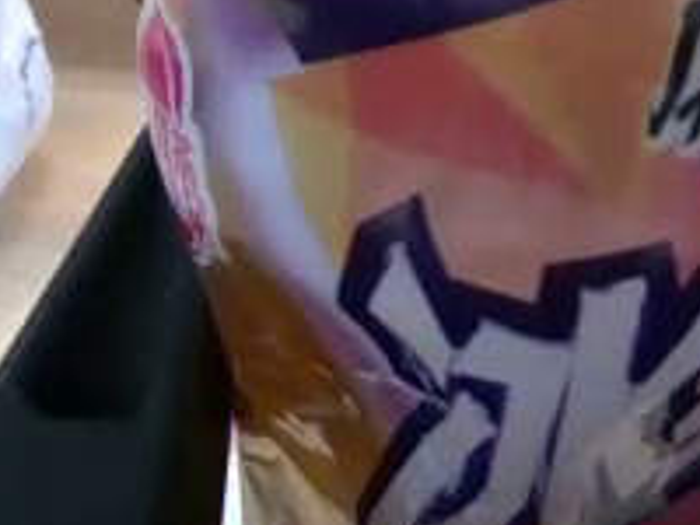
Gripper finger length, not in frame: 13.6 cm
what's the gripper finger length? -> 13.6 cm
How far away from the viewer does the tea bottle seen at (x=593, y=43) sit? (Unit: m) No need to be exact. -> 0.06 metres.
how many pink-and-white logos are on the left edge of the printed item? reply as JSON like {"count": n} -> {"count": 1}
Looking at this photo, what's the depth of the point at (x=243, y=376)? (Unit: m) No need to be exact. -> 0.09 metres.
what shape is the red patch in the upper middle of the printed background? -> roughly triangular
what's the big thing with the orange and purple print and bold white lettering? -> It looks like a bottled drink with a printed label, probably tea.
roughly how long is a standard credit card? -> about 8.6 cm
